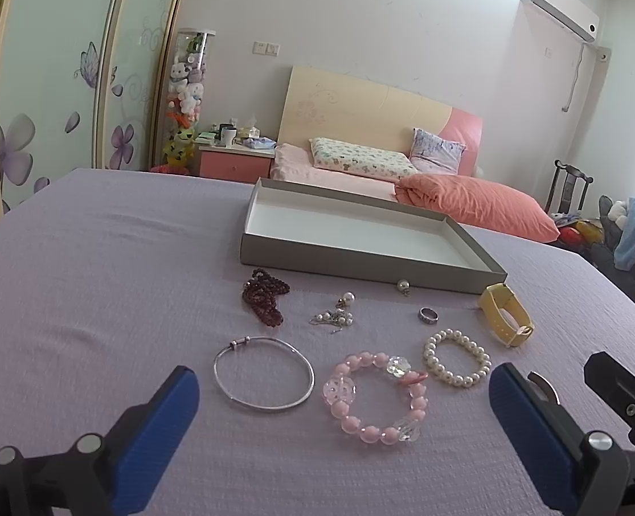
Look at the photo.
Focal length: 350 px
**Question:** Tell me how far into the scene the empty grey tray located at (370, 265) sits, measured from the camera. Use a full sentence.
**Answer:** Along the camera's viewing axis, the empty grey tray located at (370, 265) is 0.38m out.

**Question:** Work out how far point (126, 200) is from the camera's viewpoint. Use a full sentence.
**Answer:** Looking through the camera, point (126, 200) is about 0.45m away.

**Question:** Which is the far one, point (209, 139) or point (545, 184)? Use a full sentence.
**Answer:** Of point (209, 139) and point (545, 184), the more distant from the viewpoint is point (545, 184).

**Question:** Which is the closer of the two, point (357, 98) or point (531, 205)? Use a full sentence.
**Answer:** Measured from the camera, the closer of point (357, 98) and point (531, 205) is point (531, 205).

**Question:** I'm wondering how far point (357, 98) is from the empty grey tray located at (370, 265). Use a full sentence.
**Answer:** The distance from the empty grey tray located at (370, 265) to point (357, 98) is 2.14m.

